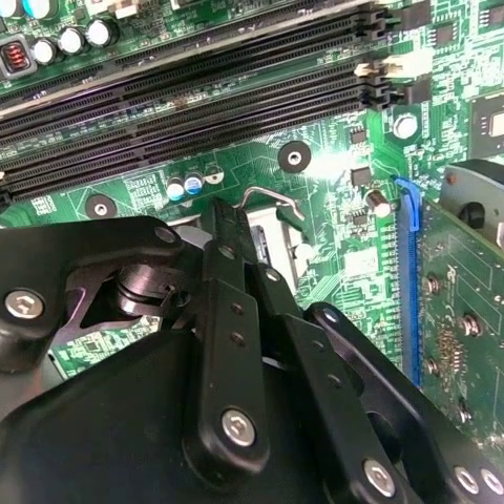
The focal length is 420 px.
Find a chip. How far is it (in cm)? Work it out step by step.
Location: (500, 123)
Opposite edges: (499, 92), (499, 153)
Apparent size = 153 - 92 = 61 px
True size ~ 2.1 cm
Depth = focal length * true size / apparent size = 420 * 2.1 / 61 = 14.5 cm
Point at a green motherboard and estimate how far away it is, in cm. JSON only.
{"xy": [474, 42], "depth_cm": 13.2}
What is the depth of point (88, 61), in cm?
13.4
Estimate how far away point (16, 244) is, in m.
0.084
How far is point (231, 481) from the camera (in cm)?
6.1
